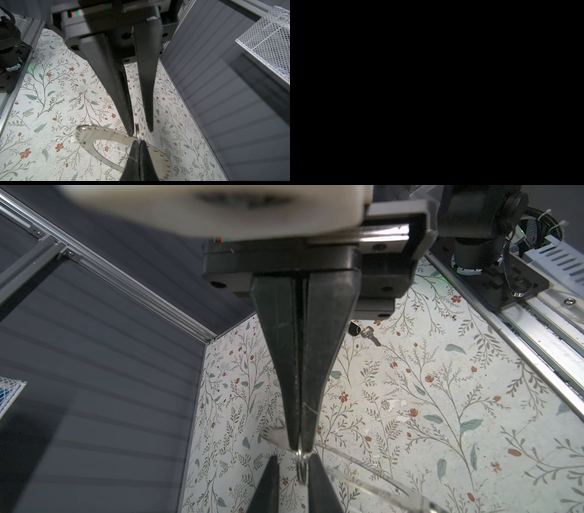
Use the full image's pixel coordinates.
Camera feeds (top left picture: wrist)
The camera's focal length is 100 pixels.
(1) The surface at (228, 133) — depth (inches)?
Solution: 18.3 in
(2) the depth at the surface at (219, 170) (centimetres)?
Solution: 44.2 cm
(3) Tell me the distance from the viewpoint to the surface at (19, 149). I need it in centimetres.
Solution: 23.9 cm
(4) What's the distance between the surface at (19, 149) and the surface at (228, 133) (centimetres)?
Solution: 72.7 cm
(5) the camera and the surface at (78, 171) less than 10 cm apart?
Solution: no
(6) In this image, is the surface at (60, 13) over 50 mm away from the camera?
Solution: yes
